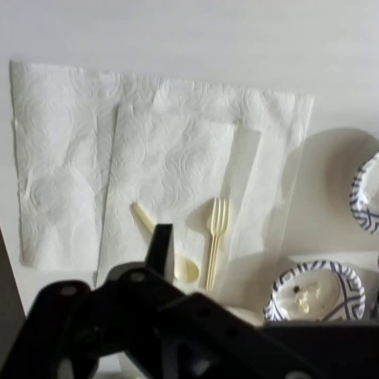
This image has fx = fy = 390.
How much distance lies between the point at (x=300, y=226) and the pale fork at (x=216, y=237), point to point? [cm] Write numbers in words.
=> Twelve centimetres
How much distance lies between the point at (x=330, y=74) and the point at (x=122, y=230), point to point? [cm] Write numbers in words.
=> Thirty-three centimetres
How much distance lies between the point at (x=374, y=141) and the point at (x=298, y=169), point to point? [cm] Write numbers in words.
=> Eleven centimetres
